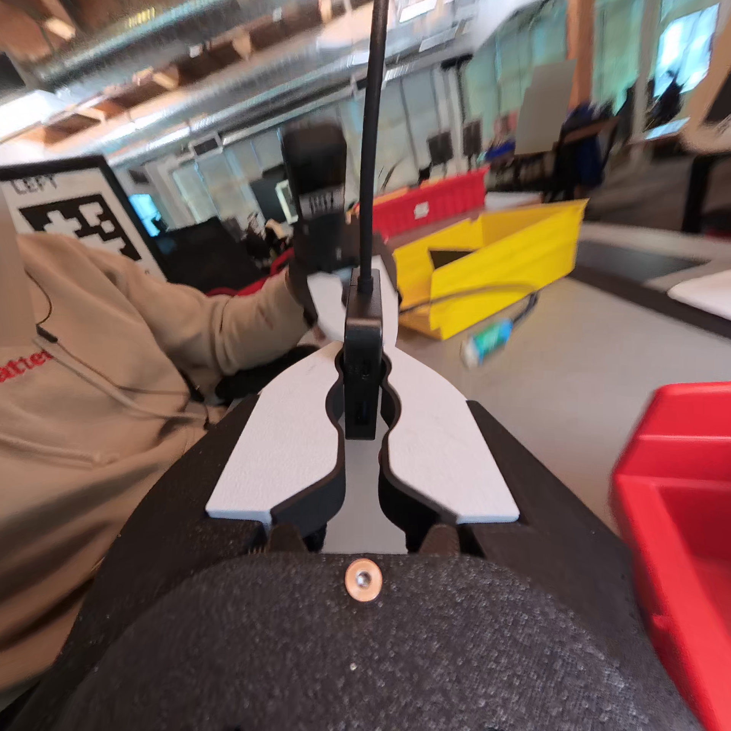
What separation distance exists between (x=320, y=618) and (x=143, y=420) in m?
0.412

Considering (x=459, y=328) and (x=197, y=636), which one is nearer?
(x=197, y=636)

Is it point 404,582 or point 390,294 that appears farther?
point 390,294

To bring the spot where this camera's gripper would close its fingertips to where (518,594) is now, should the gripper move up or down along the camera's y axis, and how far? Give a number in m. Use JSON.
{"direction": "down", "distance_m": 0.044}

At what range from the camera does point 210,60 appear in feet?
13.983

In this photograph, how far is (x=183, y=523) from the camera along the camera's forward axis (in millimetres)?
60

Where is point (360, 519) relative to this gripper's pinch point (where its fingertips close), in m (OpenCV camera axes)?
(-0.003, 0.127, 0.093)

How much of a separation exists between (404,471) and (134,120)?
22.226ft

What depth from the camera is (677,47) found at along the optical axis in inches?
152.39

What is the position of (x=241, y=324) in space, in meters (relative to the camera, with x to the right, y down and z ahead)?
(-0.184, -0.060, 0.455)

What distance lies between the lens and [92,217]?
2.214 ft

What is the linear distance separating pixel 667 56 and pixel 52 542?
6894mm

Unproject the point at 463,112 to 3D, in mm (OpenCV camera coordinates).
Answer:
(1463, -3795, 4594)

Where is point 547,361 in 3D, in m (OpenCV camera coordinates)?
(0.195, -0.004, 0.330)

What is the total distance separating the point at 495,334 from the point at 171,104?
21.247ft

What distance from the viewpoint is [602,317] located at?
1.201 feet

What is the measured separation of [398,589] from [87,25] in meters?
5.418

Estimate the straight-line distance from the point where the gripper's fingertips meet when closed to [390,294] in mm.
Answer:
124

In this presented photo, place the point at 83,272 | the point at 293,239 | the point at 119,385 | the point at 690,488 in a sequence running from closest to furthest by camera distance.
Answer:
the point at 690,488 < the point at 293,239 < the point at 119,385 < the point at 83,272

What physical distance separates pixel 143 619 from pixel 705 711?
0.507ft

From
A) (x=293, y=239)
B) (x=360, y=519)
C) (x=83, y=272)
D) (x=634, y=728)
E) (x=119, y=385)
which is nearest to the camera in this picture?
(x=634, y=728)

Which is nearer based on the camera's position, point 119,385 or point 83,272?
point 119,385

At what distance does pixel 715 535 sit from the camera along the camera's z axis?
148 millimetres

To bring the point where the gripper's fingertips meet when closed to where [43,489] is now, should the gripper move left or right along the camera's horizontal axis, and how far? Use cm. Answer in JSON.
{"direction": "left", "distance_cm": 26.5}

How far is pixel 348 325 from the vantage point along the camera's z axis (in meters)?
0.103

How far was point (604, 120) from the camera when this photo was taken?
263.7cm

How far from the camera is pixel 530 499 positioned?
2.63 inches
